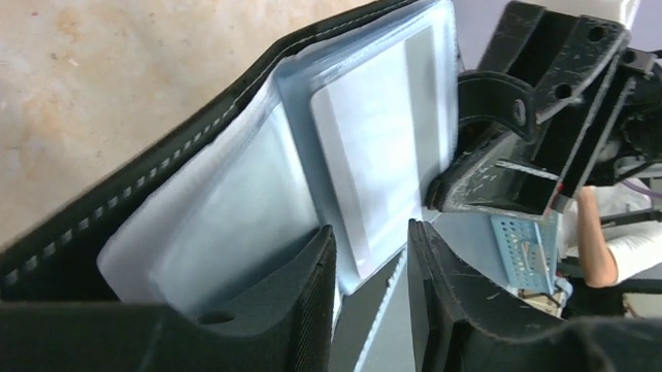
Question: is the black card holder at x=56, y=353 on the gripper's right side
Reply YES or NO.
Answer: NO

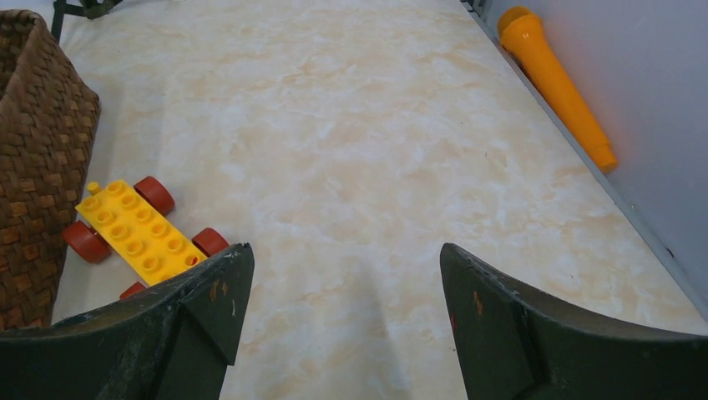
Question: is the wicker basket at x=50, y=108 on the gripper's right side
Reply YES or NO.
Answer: NO

